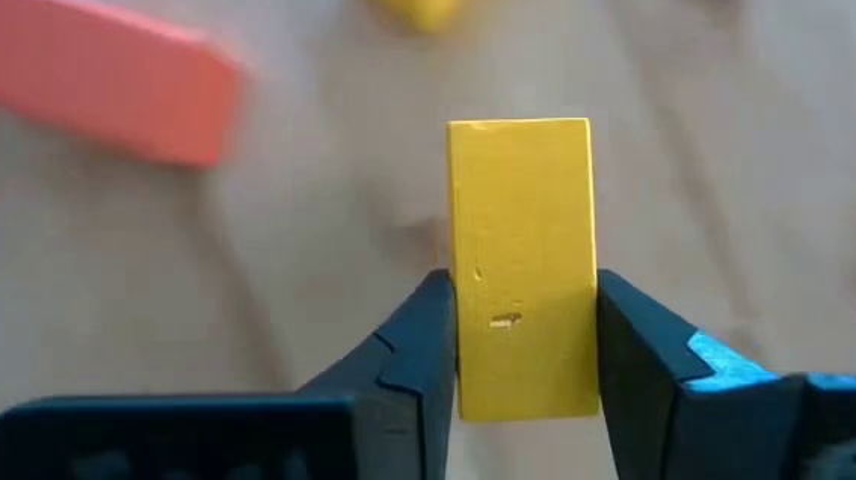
What size is the yellow block @ (521, 263) along its longest edge?
1) 3.5 cm 2) 5.7 cm
2) 5.7 cm
Before I do anything, I need to know how wide the yellow block @ (521, 263) is.
1) 4.3 cm 2) 6.8 cm 3) 2.8 cm
3) 2.8 cm
How far is the yellow block @ (521, 263) away from the red bar @ (101, 71)?
1) 10.0 cm 2) 4.8 cm 3) 20.8 cm 4) 2.3 cm
1) 10.0 cm
Estimate the distance between the camera and the red bar @ (101, 71).
1) 2.6 cm 2) 1.3 cm 3) 10.6 cm 4) 5.2 cm
3) 10.6 cm
depth from camera for the yellow block @ (521, 263)
1) 9.4 cm 2) 17.3 cm
1) 9.4 cm
